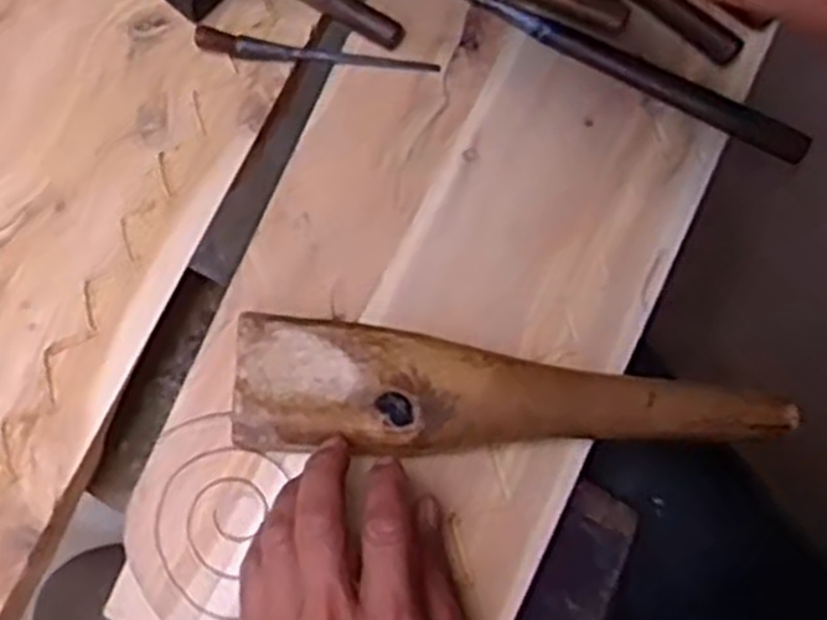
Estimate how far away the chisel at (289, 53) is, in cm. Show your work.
Opposite edges: (195, 31), (439, 72)
True size ≈ 14.9 cm
Apparent size = √((439 − 195)² + (72 − 31)²) = 247 px
Focal length ≈ 950 px
Distance = focal length × true size ÷ apparent size = 950 × 14.9 ÷ 247 = 57.3 cm
